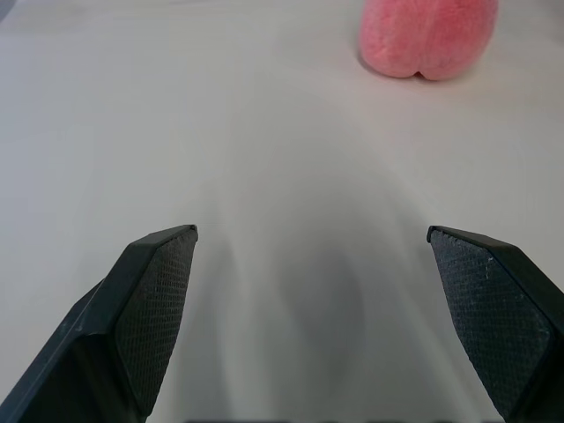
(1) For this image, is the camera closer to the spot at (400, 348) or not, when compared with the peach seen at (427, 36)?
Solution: Yes
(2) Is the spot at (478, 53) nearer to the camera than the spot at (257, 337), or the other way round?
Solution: spot at (257, 337)
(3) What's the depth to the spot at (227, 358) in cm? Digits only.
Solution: 10.6
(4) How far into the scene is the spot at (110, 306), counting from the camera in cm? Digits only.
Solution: 6.1
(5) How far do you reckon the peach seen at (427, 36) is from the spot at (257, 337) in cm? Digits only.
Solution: 16.5
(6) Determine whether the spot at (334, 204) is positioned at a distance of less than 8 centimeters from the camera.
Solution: No
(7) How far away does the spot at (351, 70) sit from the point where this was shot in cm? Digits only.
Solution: 20.2
